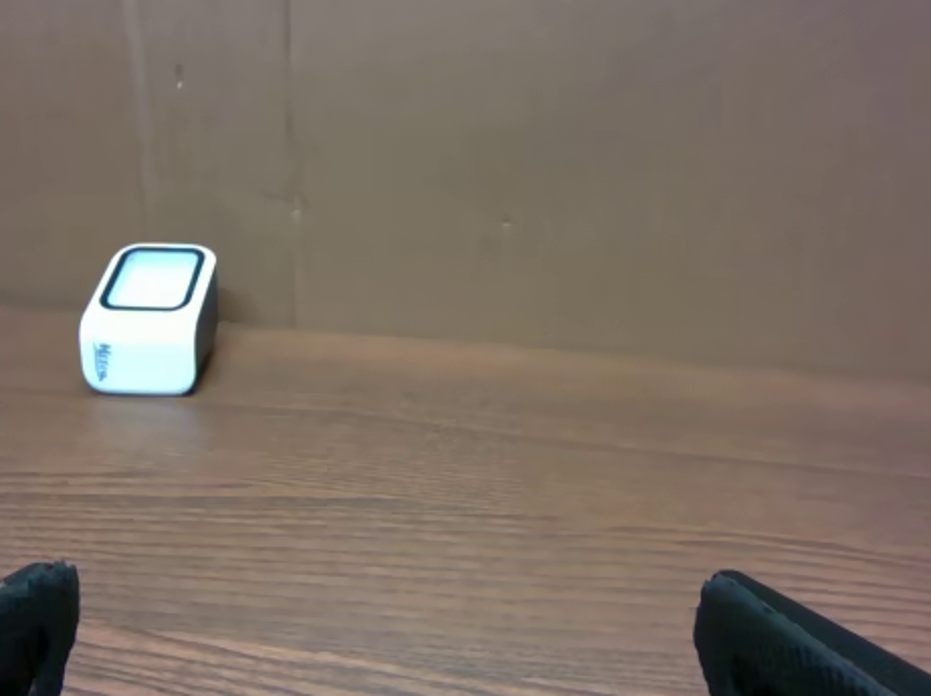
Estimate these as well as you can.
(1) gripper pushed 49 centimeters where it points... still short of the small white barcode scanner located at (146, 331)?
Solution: No
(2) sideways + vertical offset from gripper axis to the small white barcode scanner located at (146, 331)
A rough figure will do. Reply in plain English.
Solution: In the tool frame, pointing the fingers straight at the small white barcode scanner located at (146, 331) calls for a shift of 18 centimeters to the left and 11 centimeters down.
